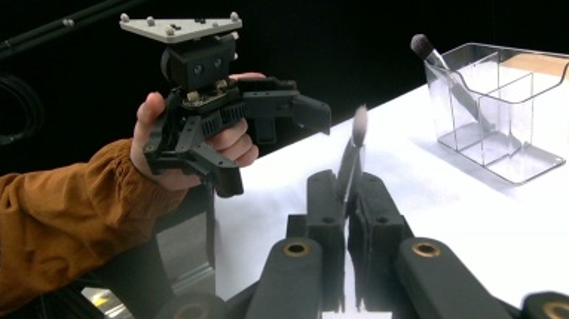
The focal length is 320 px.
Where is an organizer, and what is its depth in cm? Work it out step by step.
Position in the image: (502, 88)
Edge pixels: (488, 168), (503, 47)
Apparent span = √((503 - 488)² + (168 - 47)²) = 122 px
Physical span ≈ 11.9 cm
Distance = focal length · physical span / apparent span = 320 · 11.9 / 122 = 31.2 cm
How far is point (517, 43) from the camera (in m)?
1.028
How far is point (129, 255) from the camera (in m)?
0.447
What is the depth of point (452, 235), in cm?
27.7
